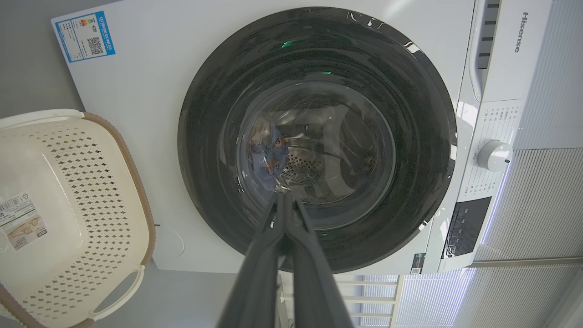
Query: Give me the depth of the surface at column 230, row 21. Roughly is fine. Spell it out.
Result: thirteen inches
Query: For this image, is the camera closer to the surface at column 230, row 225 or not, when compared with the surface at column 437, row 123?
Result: no
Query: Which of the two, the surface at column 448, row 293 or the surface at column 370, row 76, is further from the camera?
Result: the surface at column 448, row 293
